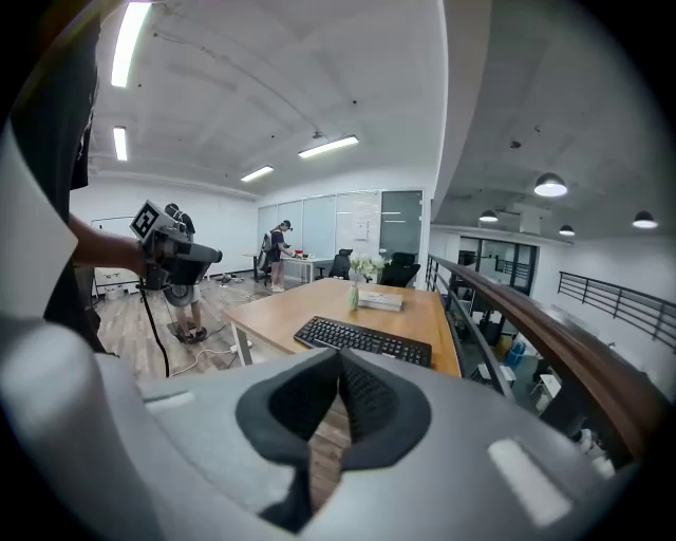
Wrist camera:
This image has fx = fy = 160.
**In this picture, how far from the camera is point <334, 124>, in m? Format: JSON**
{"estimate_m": 2.619}

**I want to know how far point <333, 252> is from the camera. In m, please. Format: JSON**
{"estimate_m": 4.188}

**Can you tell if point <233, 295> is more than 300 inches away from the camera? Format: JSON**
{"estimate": false}

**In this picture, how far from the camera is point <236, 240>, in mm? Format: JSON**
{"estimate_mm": 4998}

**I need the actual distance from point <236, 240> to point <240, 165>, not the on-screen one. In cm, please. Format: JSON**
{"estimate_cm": 257.4}

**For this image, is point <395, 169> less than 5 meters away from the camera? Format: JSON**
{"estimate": true}

